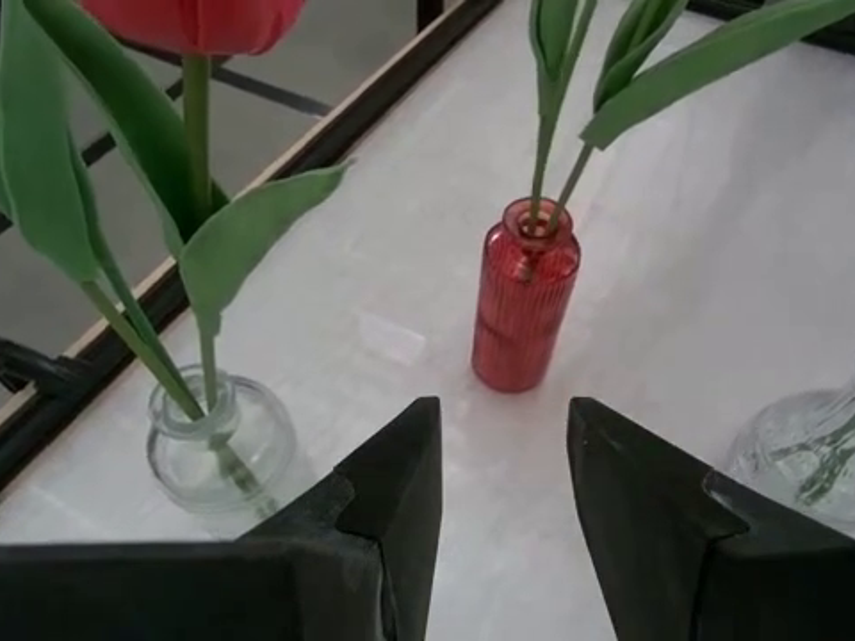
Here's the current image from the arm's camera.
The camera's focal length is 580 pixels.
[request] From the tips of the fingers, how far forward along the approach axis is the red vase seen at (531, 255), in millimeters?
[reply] 188 mm.
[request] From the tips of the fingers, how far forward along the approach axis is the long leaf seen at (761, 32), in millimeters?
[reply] 88 mm.
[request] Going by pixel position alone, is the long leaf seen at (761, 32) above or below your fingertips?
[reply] Above.
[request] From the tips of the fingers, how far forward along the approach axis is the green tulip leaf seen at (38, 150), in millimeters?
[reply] 53 mm.
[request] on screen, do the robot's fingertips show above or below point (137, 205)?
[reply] Below.
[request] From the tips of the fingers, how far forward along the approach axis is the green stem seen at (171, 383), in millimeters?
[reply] 101 mm.
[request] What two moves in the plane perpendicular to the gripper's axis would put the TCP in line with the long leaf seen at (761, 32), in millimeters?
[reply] Right by 79 mm, then up by 79 mm.
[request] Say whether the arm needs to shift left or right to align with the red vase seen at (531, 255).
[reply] Right.
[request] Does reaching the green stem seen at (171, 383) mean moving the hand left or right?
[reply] Left.
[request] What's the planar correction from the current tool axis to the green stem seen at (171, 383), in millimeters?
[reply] Left by 117 mm, then down by 40 mm.
